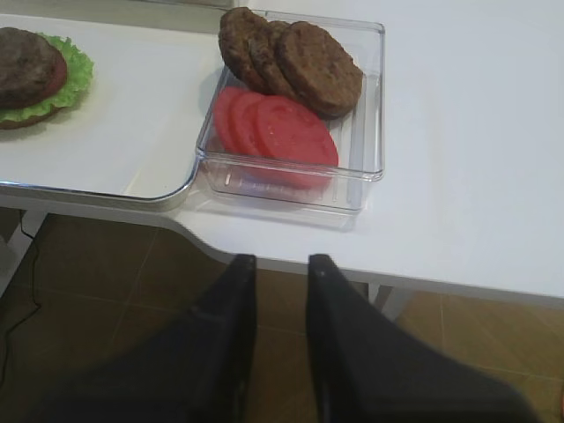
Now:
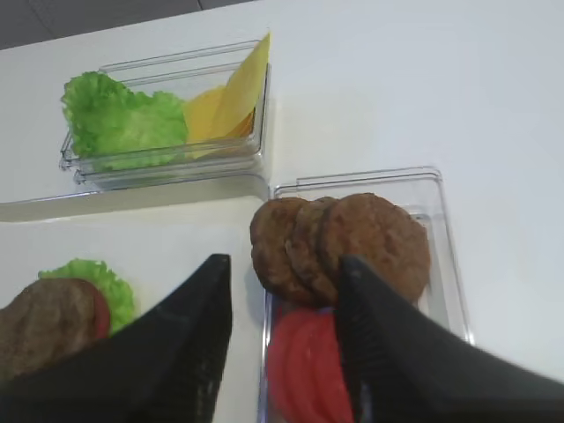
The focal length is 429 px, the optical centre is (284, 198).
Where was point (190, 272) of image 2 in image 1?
[149, 73]
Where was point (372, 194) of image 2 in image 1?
[327, 32]
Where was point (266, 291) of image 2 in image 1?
[223, 65]
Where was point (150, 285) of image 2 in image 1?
[107, 74]
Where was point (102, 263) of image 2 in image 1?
[67, 39]
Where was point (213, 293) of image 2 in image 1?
on the gripper
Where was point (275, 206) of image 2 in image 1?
[246, 10]
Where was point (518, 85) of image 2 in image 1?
[453, 16]
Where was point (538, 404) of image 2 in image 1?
on the gripper
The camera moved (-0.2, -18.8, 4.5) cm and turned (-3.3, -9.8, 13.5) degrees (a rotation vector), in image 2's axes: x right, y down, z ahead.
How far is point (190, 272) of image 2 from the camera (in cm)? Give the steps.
Same point in image 1: (149, 73)
Lens distortion: small
Corrected for the turn = (149, 73) rotated by (3.3, 9.8, -13.5) degrees = (197, 78)
Shift in y = 78 - 272 = -194 px
Pixels from centre = 78 - 198 = -120 px
Depth = (focal length * move down - pixels from centre * move ahead) / shift = (429 * (-18.8) - (-120) * 4.5) / (-194) = (-8065.2 - (-540)) / (-194) = -7525.2 / (-194) = 38.8 cm
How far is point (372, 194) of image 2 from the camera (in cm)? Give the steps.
Same point in image 1: (327, 32)
Lens distortion: small
Corrected for the turn = (327, 32) rotated by (3.3, 9.8, -13.5) degrees = (359, -16)
Shift in y = -16 - 194 = -210 px
Pixels from centre = -16 - 198 = -214 px
Depth = (focal length * move down - pixels from centre * move ahead) / shift = (429 * (-18.8) - (-214) * 4.5) / (-210) = (-8065.2 - (-963)) / (-210) = -7102.2 / (-210) = 33.8 cm
